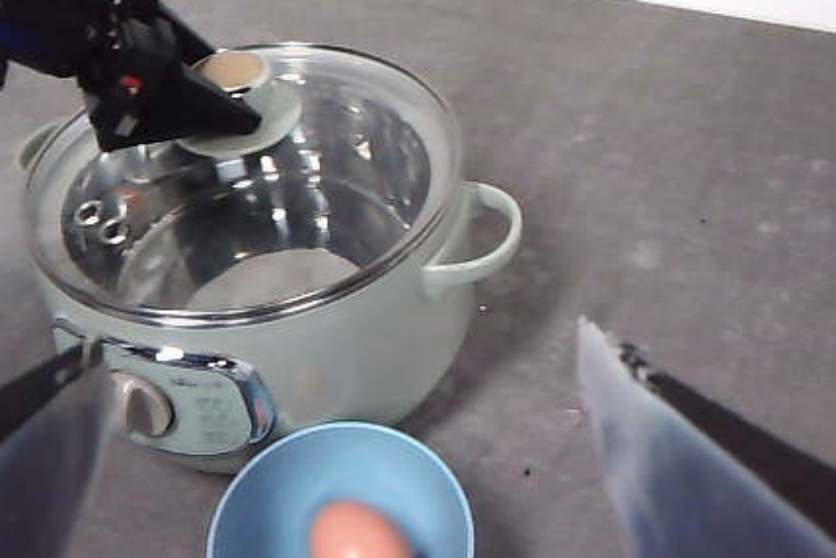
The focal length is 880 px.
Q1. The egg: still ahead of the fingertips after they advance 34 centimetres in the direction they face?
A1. no

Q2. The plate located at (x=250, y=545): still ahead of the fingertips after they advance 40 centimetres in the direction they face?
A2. no

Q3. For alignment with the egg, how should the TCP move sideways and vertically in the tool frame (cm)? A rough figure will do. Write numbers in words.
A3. one centimetre to the right; twenty-three centimetres down

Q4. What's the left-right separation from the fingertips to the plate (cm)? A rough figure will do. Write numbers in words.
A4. five centimetres to the left

